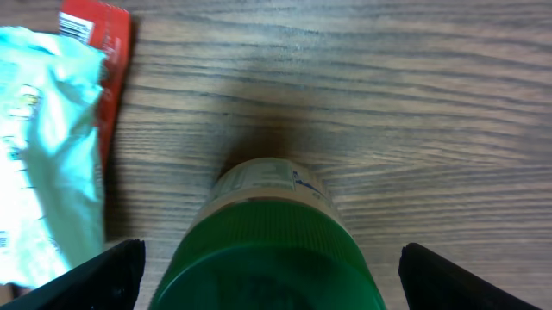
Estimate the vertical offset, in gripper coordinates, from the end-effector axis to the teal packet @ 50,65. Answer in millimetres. up: 59mm
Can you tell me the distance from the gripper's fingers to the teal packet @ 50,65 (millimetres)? 104mm
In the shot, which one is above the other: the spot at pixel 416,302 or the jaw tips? the jaw tips
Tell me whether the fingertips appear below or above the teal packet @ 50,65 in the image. below
